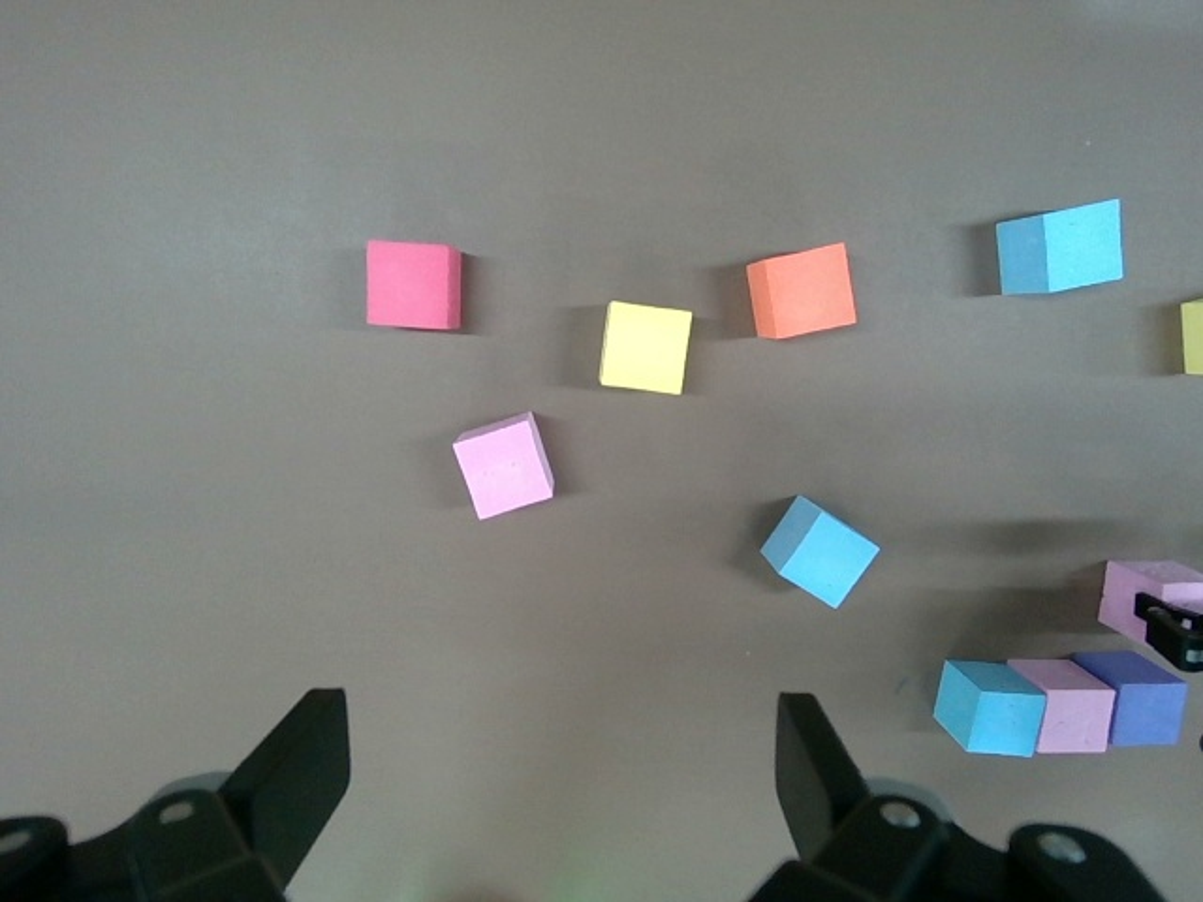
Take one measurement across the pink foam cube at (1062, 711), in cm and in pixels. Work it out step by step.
Real span ≈ 8.1 cm
Opposite edges: (1062, 660), (1062, 752)
Apparent span = 752 − 660 = 92 px
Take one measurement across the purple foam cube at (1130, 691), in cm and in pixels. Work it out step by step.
Real span ≈ 8.7 cm
Opposite edges: (1128, 650), (1133, 747)
Apparent span = √((1133 − 1128)² + (747 − 650)²) = 97 px
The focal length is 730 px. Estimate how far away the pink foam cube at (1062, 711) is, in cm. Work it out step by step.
Distance = focal length × real span ÷ apparent span = 730 × 8.1 ÷ 92 = 64.3 cm
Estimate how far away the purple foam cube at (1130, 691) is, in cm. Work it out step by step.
Distance = focal length × real span ÷ apparent span = 730 × 8.7 ÷ 97 = 65.5 cm
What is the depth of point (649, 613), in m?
0.649
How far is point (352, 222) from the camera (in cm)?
57.2
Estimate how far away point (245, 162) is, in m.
0.559
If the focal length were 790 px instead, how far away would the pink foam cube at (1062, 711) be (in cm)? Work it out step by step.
Distance = focal length × real span ÷ apparent span = 790 × 8.1 ÷ 92 = 69.6 cm
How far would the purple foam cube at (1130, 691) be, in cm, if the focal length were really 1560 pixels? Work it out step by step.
Distance = focal length × real span ÷ apparent span = 1560 × 8.7 ÷ 97 = 139.9 cm
